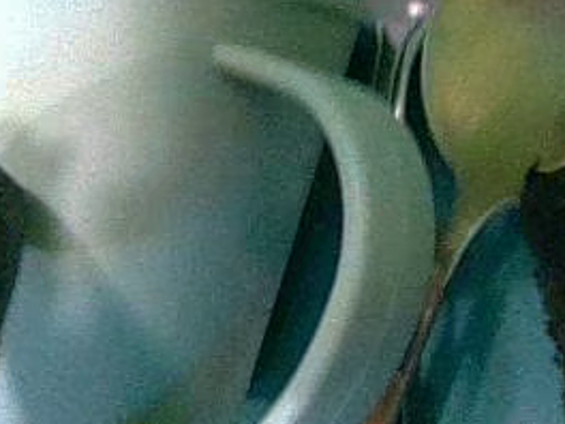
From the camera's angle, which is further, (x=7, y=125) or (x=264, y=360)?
(x=264, y=360)

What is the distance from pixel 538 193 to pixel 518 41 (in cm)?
2.6

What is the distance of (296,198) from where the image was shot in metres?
0.13

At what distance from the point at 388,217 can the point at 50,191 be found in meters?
0.04

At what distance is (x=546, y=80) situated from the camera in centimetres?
10.9

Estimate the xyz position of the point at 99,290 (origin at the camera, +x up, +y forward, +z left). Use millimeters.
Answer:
(-10, 114, 24)

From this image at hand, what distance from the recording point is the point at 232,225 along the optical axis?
120 millimetres

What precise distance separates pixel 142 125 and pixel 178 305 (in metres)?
0.03

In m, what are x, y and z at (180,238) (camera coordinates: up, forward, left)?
(-0.003, 0.117, 0.014)

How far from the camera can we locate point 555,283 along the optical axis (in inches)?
3.69

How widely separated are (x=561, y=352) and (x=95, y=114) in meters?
0.06

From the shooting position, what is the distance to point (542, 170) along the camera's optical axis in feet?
0.36

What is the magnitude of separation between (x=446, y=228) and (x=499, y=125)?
15 mm

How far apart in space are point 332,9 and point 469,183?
3.1 centimetres

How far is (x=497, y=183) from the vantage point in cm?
11.1

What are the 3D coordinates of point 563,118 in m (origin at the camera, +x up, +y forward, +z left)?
(0.011, 0.108, -0.034)

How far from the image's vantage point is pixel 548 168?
0.11 m

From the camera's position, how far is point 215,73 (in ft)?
0.37

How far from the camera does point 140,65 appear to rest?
0.11m
